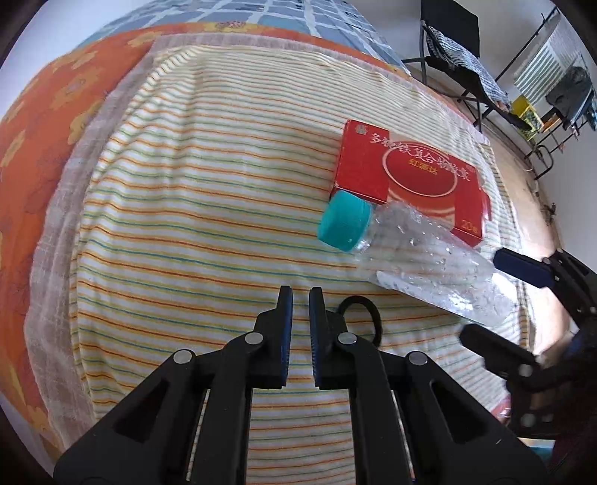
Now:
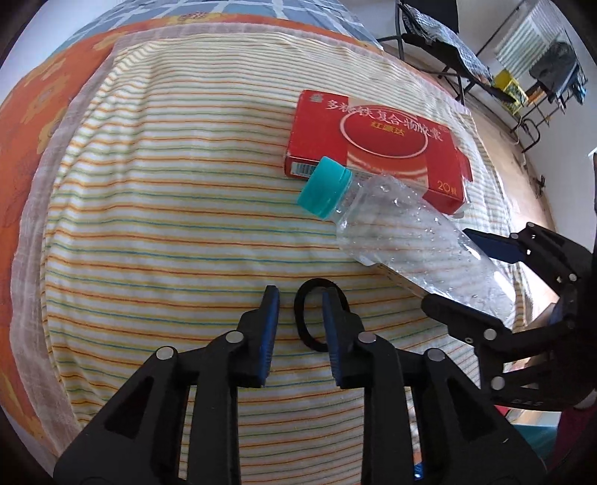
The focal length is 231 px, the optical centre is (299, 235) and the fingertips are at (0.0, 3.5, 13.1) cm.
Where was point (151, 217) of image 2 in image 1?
[203, 226]
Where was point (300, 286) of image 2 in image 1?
[341, 302]
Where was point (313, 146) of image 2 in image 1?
[357, 178]
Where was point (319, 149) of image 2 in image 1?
[362, 182]
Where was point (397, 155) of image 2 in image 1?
[431, 193]
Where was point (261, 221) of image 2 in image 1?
[310, 240]
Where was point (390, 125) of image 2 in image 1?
[426, 163]
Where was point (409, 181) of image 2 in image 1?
[439, 220]
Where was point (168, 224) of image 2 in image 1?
[222, 235]
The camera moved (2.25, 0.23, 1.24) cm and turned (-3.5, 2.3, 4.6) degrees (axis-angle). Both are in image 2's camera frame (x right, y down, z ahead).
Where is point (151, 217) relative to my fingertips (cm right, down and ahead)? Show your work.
Match in image 1: (203, 226)
Lens distortion: too large to triangulate
Depth by eye ≈ 11.4 cm
Right of the camera ≈ -8.6 cm
Down from the camera ≈ -1.0 cm
From the fingertips = (right, down, depth) - fingertips = (-8.6, -1.0, 11.4) - (0.0, 3.5, 13.1) = (-8.6, -4.5, -1.7) cm
Between the fingers? no
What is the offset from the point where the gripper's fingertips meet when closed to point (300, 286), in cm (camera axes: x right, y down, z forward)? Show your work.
Match in image 1: (341, 302)
Lens distortion: small
Without the rotation = (341, 302) rotated by (3.5, -2.3, -4.6) degrees = (335, 283)
Parallax in x = 335 - 300 = 35 px
Pixels from centre = 335 - 299 = 36 px
Depth = (focal length × move right - pixels from centre × move ahead) / parallax = (231 × 2.25 - 36 × 1.24) / 35 = (519.75 - 44.64) / 35 = 475.11 / 35 = 13.6 cm
Right of the camera = (x - centre x) × depth / focal length = (300 - 299) × 13.6 / 231 = 0.1 cm
Down from the camera = (y - centre y) × depth / focal length = (286 - 235) × 13.6 / 231 = 3.0 cm
From the fingertips = (right, down, depth) - fingertips = (0.1, 3.0, 13.6) - (0.0, 3.5, 13.1) = (0.1, -0.5, 0.5) cm
Between the fingers? maybe
